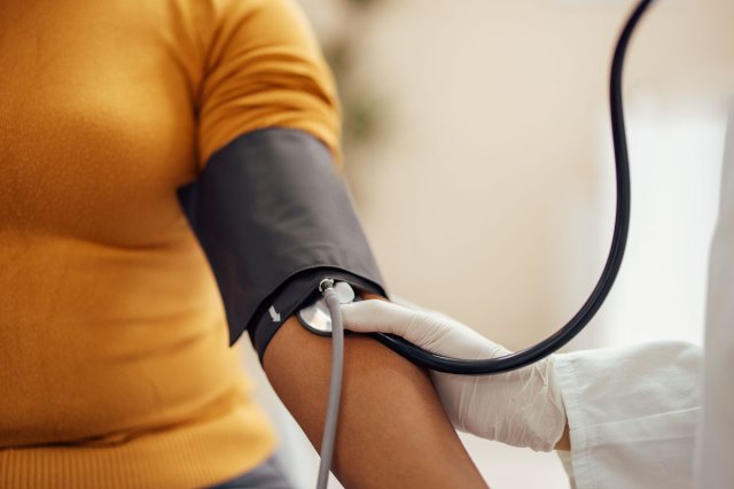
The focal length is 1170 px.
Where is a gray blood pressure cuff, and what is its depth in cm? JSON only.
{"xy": [276, 229], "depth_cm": 93.4}
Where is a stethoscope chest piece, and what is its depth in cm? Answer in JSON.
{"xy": [321, 310], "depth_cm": 90.3}
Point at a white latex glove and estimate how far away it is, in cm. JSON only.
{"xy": [470, 394], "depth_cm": 87.7}
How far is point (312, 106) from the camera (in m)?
1.014
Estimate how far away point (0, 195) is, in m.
0.946
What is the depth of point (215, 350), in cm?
106.9
